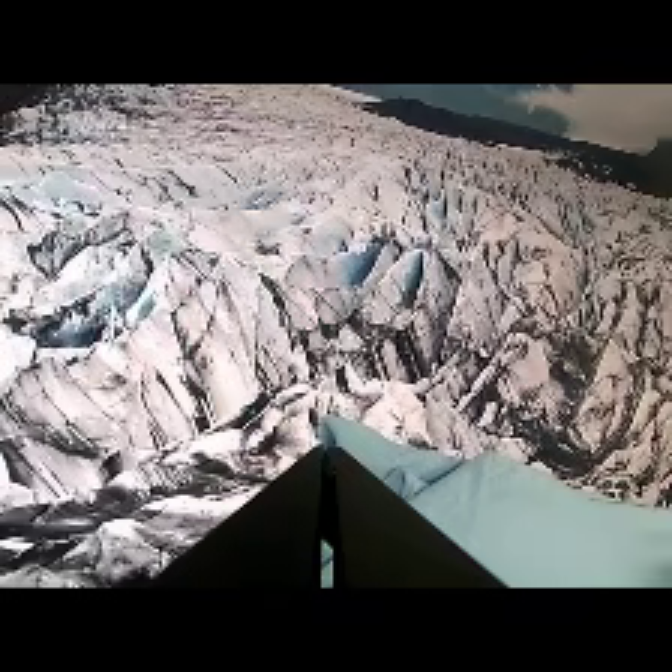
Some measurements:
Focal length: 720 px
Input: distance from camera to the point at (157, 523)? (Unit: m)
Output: 0.46 m
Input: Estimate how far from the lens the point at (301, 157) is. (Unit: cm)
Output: 57 cm
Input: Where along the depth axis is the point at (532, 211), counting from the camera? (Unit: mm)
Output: 669 mm
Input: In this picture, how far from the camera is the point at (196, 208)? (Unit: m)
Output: 0.52 m
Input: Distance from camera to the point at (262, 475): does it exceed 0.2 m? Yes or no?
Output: Yes
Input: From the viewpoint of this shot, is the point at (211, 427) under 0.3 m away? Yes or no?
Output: No
